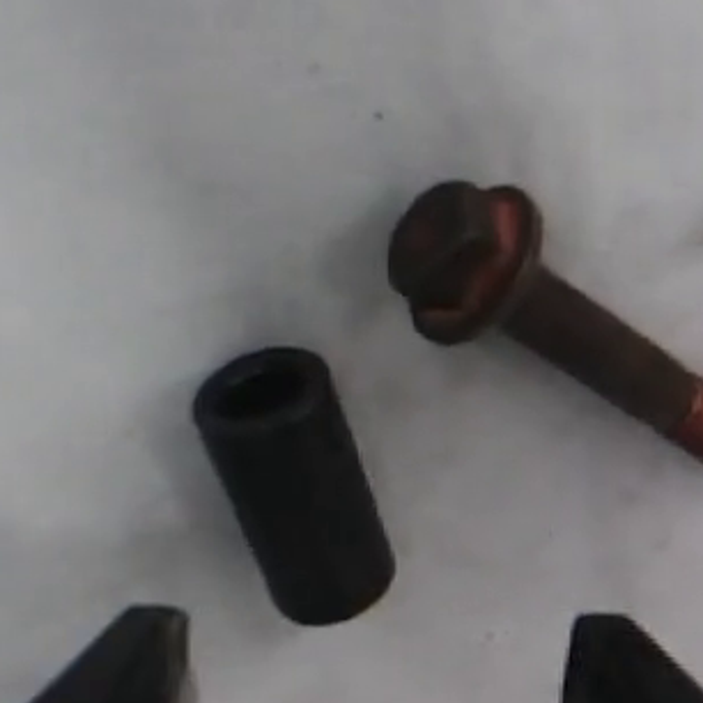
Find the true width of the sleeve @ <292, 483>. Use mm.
roughly 17 mm
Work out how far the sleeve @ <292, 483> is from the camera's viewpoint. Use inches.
5.5 in, roughly.
